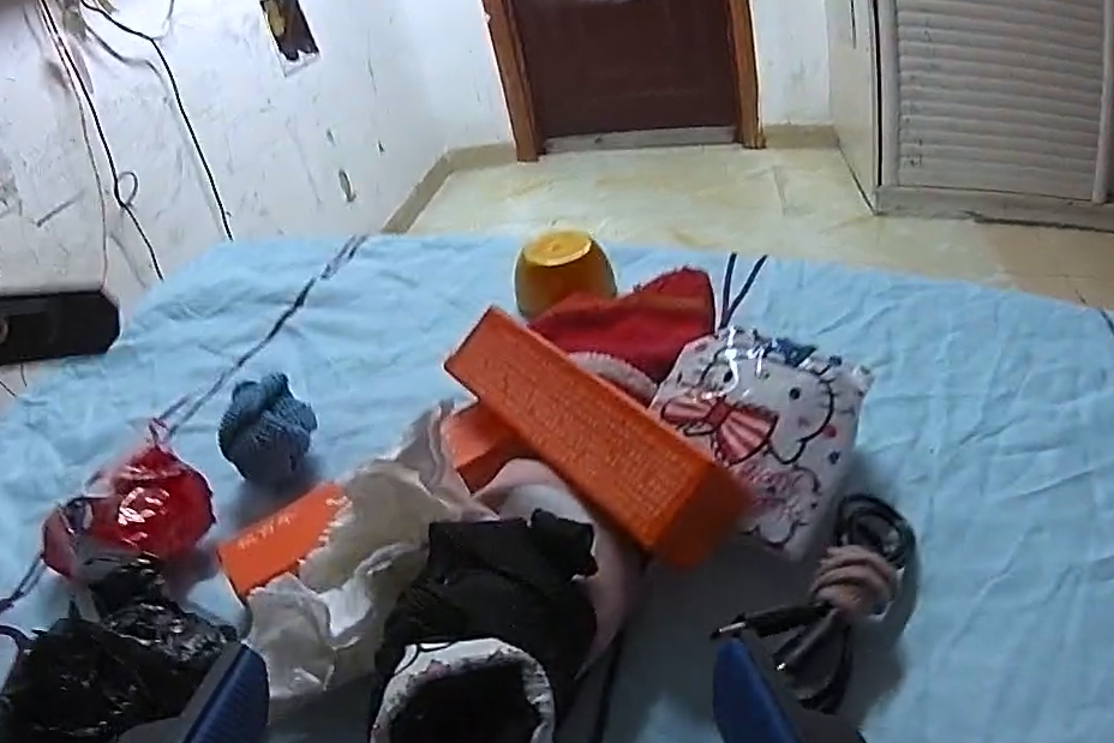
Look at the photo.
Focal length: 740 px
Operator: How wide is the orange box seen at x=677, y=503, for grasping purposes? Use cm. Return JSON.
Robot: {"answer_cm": 2.4}
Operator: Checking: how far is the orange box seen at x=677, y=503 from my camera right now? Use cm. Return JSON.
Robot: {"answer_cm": 15.4}
